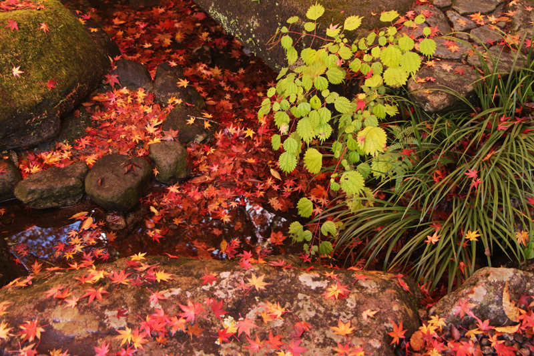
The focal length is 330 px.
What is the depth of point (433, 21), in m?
3.26
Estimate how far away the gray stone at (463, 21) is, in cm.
323.8
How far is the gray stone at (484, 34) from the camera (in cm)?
312.9
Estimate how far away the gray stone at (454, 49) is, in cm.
308.2
